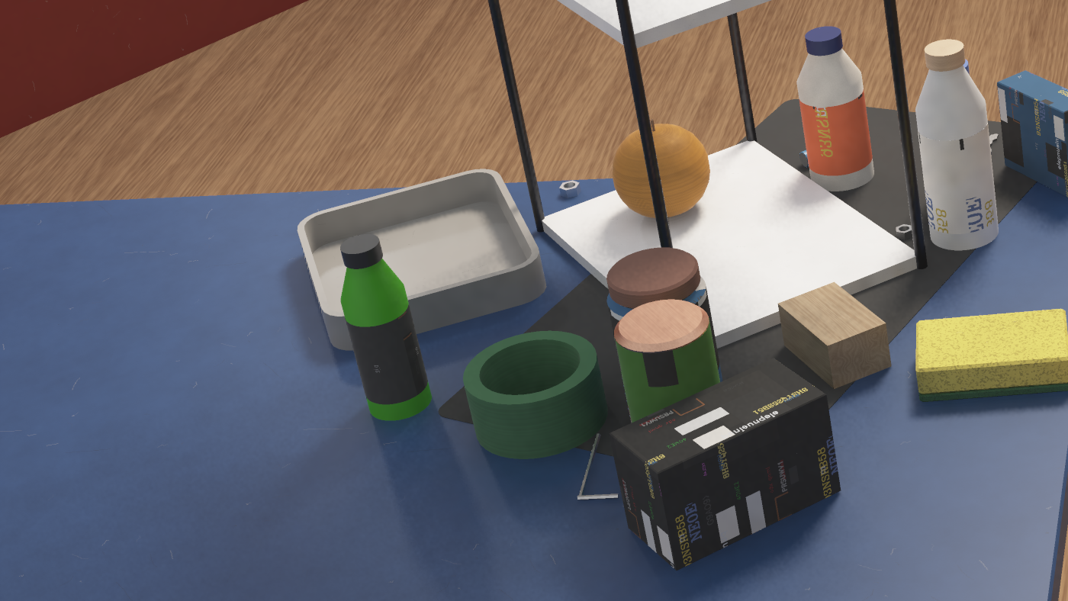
The depth at the nut at (570, 189) is 2.02 m.
The segment joining the bottle at (834, 114) and the surface at (989, 358) has a length of 0.35 m.
In the real scene, the nut at (570, 189) and the sponge at (992, 355) are separated by 0.51 m, point to point.
The distance between the lens and the sponge at (992, 355) is 1.62 m.
Between the surface at (529, 421) and the tray at (432, 249), the object deeper in the scene is the tray at (432, 249).
